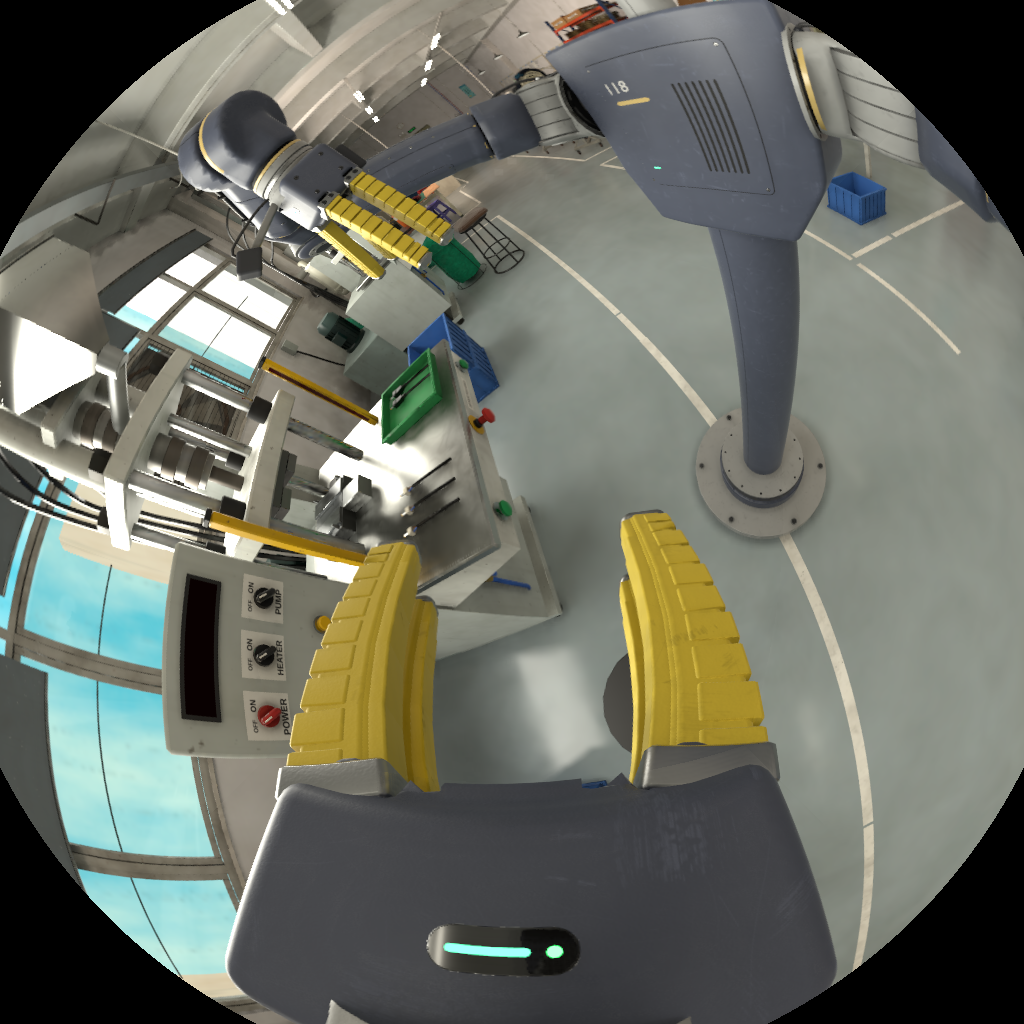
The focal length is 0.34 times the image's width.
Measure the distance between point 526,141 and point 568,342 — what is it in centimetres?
166.6

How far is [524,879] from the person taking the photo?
0.027 m

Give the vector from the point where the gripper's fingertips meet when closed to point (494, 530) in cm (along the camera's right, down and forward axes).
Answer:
(-3.4, 0.4, 43.5)

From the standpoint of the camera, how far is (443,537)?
2.076 feet

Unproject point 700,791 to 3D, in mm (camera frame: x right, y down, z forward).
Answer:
(29, 42, 34)

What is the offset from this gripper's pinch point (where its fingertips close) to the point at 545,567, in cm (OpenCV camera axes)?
(13.9, 21.1, 131.8)

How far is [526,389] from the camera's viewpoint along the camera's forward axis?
77.00 inches

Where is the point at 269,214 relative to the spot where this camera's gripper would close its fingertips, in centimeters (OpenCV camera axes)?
(-21.0, -28.0, 1.6)

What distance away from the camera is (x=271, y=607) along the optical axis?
0.382 m

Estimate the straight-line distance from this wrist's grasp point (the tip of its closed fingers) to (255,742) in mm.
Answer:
414

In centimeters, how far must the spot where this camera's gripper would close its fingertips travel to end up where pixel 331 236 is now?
36.4

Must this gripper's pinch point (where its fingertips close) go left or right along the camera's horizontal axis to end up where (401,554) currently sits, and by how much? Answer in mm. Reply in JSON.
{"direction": "left", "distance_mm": 48}

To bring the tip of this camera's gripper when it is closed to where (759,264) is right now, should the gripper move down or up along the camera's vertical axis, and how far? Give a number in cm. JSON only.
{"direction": "up", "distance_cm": 39.2}

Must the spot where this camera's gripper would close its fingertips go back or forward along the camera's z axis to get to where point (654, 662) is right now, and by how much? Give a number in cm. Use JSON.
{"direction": "back", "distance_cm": 7.7}

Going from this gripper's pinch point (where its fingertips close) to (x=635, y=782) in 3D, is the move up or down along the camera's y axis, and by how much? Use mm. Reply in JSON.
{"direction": "down", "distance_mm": 24}

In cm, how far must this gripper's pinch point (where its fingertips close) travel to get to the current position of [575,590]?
134.7

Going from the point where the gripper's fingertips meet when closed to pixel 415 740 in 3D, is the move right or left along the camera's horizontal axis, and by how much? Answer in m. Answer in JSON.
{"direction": "left", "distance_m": 0.033}

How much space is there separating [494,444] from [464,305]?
176.4 cm

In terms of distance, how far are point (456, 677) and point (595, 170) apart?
495.8cm

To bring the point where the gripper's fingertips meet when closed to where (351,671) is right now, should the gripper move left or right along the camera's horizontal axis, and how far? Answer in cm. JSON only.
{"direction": "left", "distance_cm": 4.5}
